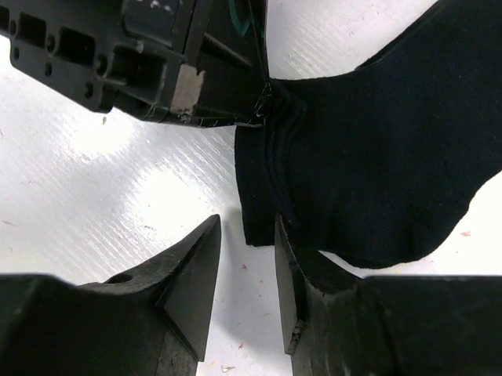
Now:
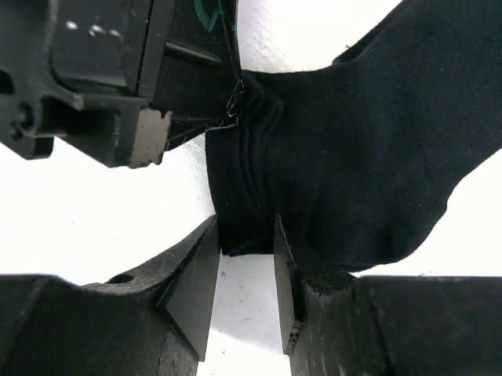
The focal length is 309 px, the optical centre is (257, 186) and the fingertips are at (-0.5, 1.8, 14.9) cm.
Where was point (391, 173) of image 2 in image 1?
[410, 172]
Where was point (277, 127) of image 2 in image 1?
[300, 127]
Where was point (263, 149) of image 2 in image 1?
[287, 147]
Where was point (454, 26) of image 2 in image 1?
[472, 36]
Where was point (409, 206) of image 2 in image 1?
[428, 204]
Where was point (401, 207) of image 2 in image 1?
[421, 205]
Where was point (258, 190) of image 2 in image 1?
[281, 185]
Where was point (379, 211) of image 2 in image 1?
[398, 209]
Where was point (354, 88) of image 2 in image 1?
[373, 90]
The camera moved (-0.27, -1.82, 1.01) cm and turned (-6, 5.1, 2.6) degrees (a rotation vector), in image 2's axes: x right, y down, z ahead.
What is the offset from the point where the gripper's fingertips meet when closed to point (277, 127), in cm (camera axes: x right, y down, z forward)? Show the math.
Match in image 1: (300, 127)
Lens distortion: small
Corrected for the turn = (300, 127) rotated by (6, -5.1, -2.6) degrees = (269, 92)
Shift in y = 92 - 127 = -35 px
Pixels from centre = 92 - 186 = -94 px
Depth = (focal length · move down - pixels from centre · move ahead) / shift = (309 · (-1.82) - (-94) · 1.01) / (-35) = (-562.38 - (-94.94)) / (-35) = -467.44 / (-35) = 13.4 cm
Right of the camera = (x - centre x) · depth / focal length = (277 - 257) · 13.4 / 309 = 0.9 cm
Down from the camera = (y - centre y) · depth / focal length = (127 - 186) · 13.4 / 309 = -2.6 cm
From the fingertips = (right, down, depth) - fingertips = (0.9, -2.6, 13.4) - (-0.5, 1.8, 14.9) = (1.4, -4.4, -1.5) cm
Between the fingers? no
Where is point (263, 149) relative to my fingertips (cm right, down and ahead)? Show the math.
Match in image 1: (287, 147)
Lens distortion: small
Corrected for the turn = (287, 147) rotated by (6, -5.1, -2.6) degrees = (257, 113)
Shift in y = 113 - 149 = -36 px
Pixels from centre = 113 - 186 = -73 px
Depth = (focal length · move down - pixels from centre · move ahead) / shift = (309 · (-1.82) - (-73) · 1.01) / (-36) = (-562.38 - (-73.73)) / (-36) = -488.65 / (-36) = 13.6 cm
Right of the camera = (x - centre x) · depth / focal length = (263 - 257) · 13.6 / 309 = 0.3 cm
Down from the camera = (y - centre y) · depth / focal length = (149 - 186) · 13.6 / 309 = -1.6 cm
From the fingertips = (right, down, depth) - fingertips = (0.3, -1.6, 13.6) - (-0.5, 1.8, 14.9) = (0.8, -3.4, -1.3) cm
Between the fingers? no
